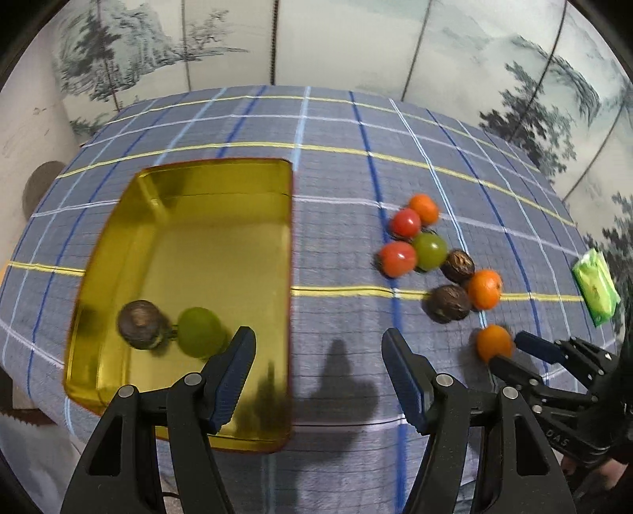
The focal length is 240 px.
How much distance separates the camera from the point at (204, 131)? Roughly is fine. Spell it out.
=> thirty-three centimetres
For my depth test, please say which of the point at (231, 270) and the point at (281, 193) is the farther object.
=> the point at (281, 193)
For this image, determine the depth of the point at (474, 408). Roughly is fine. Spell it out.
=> six centimetres
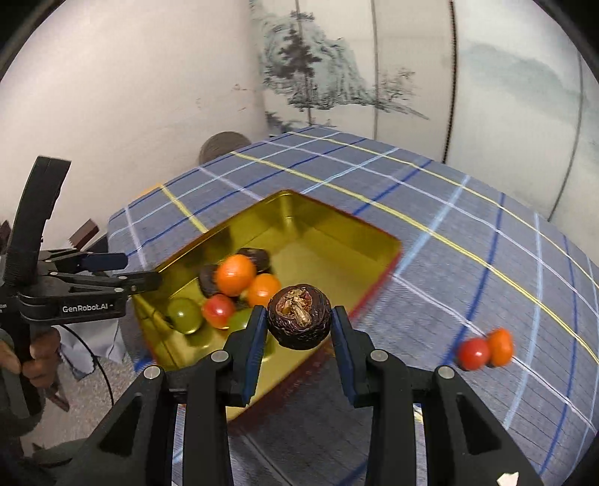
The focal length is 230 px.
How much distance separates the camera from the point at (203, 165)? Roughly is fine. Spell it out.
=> fifty-five centimetres
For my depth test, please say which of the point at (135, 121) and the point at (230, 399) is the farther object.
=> the point at (135, 121)
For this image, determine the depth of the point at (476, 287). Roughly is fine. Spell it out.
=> twenty-one centimetres
